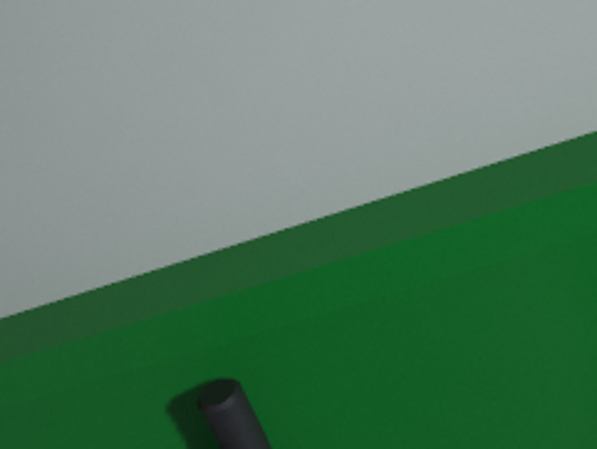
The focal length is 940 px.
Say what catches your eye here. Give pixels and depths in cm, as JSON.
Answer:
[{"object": "tray", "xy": [481, 410], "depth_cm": 13.7}]

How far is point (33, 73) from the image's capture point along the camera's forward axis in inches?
4.55

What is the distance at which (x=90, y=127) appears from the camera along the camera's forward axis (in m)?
0.12

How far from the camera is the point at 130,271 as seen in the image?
0.13 metres

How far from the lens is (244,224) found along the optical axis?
0.413 feet

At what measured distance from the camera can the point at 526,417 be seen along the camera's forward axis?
138 mm

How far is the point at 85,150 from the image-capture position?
121 mm

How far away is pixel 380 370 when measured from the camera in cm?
13.4
